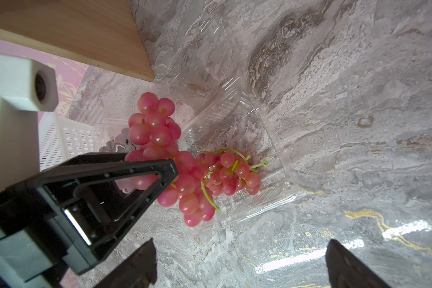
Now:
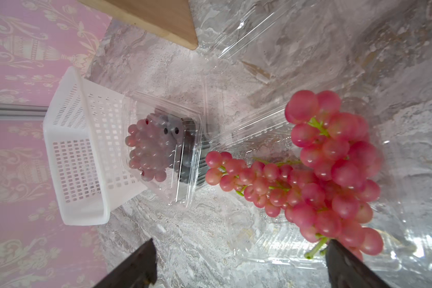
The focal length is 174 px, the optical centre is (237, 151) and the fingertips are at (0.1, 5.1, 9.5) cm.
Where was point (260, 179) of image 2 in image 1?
[204, 167]
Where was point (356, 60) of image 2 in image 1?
[253, 69]
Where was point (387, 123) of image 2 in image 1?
[279, 105]
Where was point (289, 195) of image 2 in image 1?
[221, 173]
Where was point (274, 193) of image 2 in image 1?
[213, 172]
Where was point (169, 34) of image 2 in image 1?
[128, 71]
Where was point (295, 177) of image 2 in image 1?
[225, 158]
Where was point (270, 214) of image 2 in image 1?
[215, 193]
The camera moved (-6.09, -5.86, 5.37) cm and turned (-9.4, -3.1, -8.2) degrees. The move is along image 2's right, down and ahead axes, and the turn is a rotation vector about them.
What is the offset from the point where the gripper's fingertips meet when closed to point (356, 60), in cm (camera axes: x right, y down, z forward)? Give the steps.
Same point in image 1: (253, 69)
Lens distortion: small
With the camera's turn undone = (253, 69) rotated by (9.4, 3.1, 8.2) degrees = (280, 34)
Parallax in x = 280 − 356 = -76 px
Pixels from centre = 280 − 237 = 43 px
Depth = (focal length × move right − pixels from centre × move ahead) ÷ parallax = (174 × (-6.09) − 43 × 5.37) ÷ (-76) = (-1059.66 − 230.91) ÷ (-76) = -1290.57 ÷ (-76) = 17.0 cm
Right of the camera ≈ 11.7 cm
Down from the camera ≈ -8.3 cm
Offset = (right, down, depth) − fingertips = (11.7, -8.3, 17.0) − (0.1, 5.1, 9.5) = (11.6, -13.4, 7.5) cm
Between the fingers? no
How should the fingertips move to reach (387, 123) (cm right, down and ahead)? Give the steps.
Same point in image 1: (279, 105)
Lens distortion: small
With the camera's turn undone = (279, 105) rotated by (9.4, 3.1, 8.2) degrees = (301, 80)
Parallax in x = 301 − 387 = -86 px
Pixels from centre = 301 − 237 = 64 px
Depth = (focal length × move right − pixels from centre × move ahead) ÷ parallax = (174 × (-6.09) − 64 × 5.37) ÷ (-86) = (-1059.66 − 343.68) ÷ (-86) = -1403.34 ÷ (-86) = 16.3 cm
Right of the camera = (x − centre x) × depth ÷ focal length = (387 − 237) × 16.3 ÷ 174 = 14.1 cm
Down from the camera = (y − centre y) × depth ÷ focal length = (123 − 151) × 16.3 ÷ 174 = -2.6 cm
Offset = (right, down, depth) − fingertips = (14.1, -2.6, 16.3) − (0.1, 5.1, 9.5) = (14.0, -7.7, 6.8) cm
Between the fingers? no
